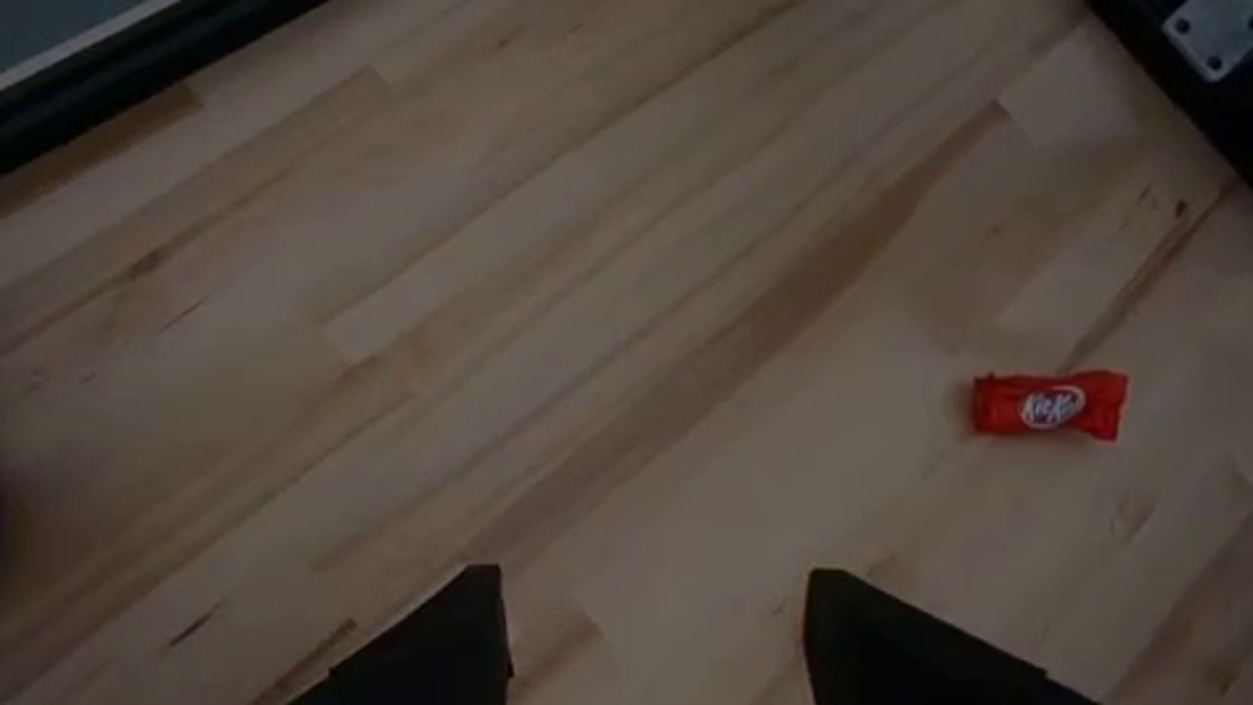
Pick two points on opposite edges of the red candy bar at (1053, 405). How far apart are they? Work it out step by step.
Real size ≈ 7.7 cm
Edges: (973, 405), (1121, 405)
Size in the image = 1121 - 973 = 148 px
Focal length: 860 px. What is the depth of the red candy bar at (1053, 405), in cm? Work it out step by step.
Distance = focal length × real size / size in the image = 860 × 7.7 / 148 = 44.7 cm
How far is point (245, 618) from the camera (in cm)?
34.7
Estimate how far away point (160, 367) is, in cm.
36.0
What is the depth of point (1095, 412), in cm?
44.7
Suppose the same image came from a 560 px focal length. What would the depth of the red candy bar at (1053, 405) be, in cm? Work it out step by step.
Distance = focal length × real size / size in the image = 560 × 7.7 / 148 = 29.1 cm
